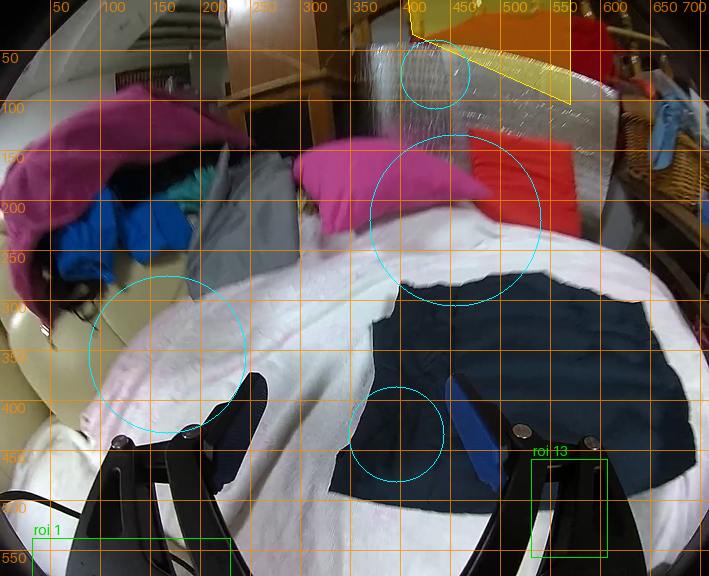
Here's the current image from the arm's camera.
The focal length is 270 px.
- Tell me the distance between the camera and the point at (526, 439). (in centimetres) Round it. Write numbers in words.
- six centimetres
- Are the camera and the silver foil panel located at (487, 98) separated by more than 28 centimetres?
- yes
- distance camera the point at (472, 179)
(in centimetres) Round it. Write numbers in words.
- fifty-four centimetres
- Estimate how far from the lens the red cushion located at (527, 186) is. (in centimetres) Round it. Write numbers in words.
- sixty-seven centimetres
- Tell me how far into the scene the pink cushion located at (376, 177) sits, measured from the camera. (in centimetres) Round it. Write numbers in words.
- forty-eight centimetres
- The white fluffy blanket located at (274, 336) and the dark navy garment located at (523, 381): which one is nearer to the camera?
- the dark navy garment
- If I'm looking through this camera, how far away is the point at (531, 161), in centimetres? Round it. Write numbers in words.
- sixty-seven centimetres
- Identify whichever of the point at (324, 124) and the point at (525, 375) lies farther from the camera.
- the point at (324, 124)
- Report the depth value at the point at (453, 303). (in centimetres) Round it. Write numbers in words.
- thirty-three centimetres
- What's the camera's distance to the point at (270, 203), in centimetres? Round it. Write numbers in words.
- fifty-nine centimetres
